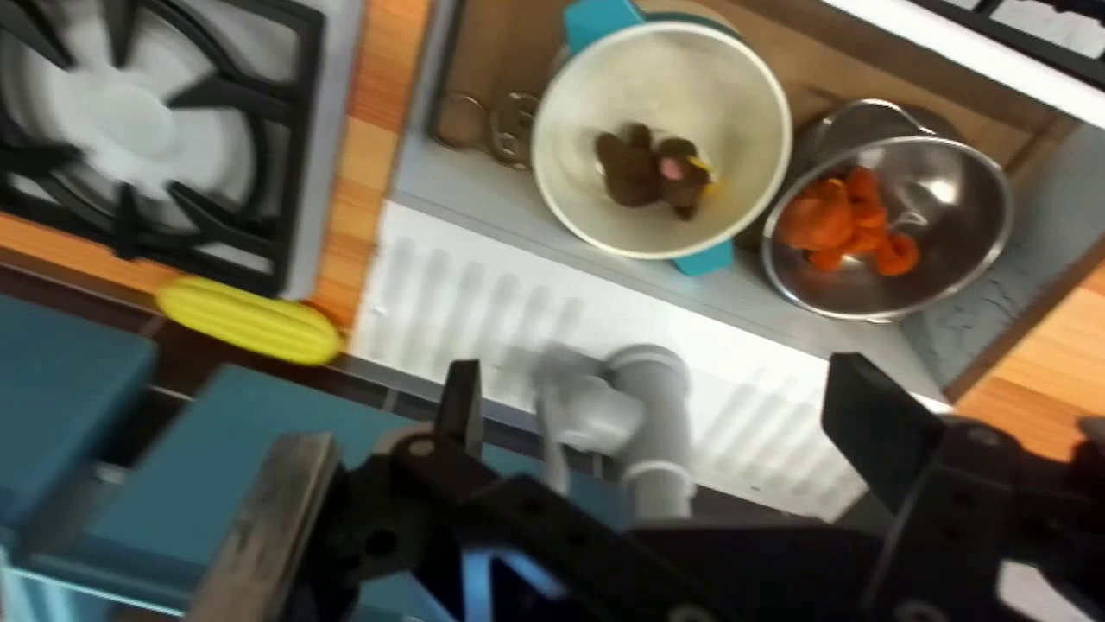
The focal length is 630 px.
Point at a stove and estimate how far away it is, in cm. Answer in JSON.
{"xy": [174, 96], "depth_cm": 25.9}
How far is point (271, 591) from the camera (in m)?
0.077
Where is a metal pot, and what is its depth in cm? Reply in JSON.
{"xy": [945, 184], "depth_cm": 34.1}
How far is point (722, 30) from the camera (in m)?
0.288
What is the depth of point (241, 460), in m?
0.266
